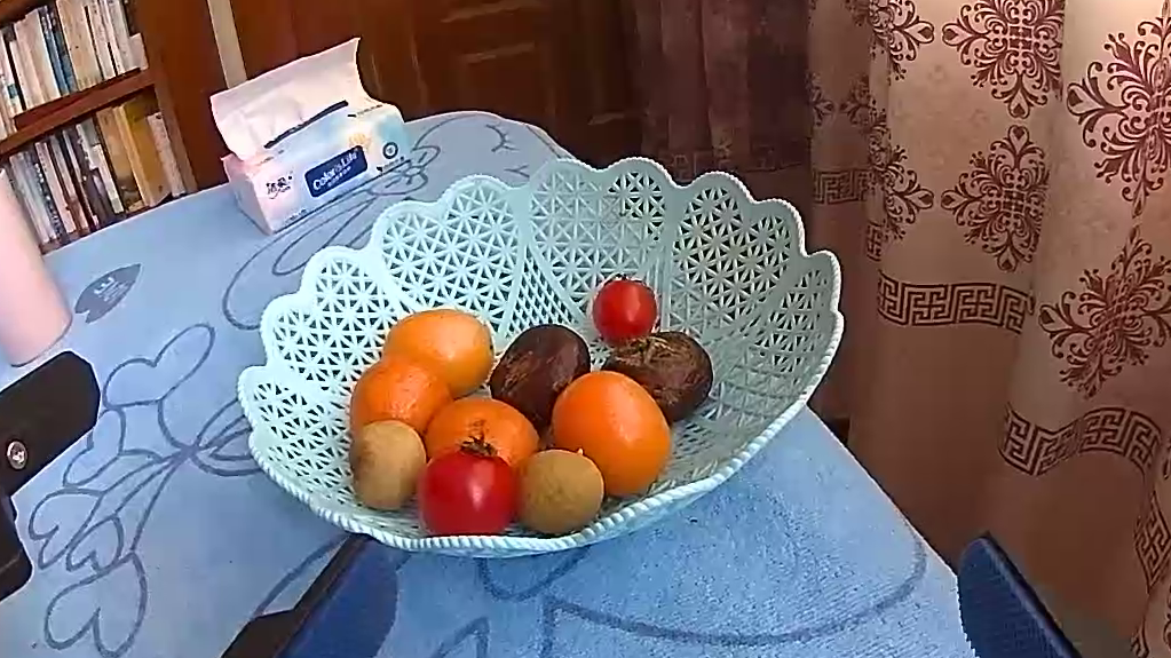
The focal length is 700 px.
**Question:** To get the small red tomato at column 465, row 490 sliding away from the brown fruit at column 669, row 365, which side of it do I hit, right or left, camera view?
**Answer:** Right

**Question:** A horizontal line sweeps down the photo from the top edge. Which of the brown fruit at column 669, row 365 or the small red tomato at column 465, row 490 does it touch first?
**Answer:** The brown fruit

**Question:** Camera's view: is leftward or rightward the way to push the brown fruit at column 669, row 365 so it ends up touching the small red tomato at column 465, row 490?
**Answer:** Leftward

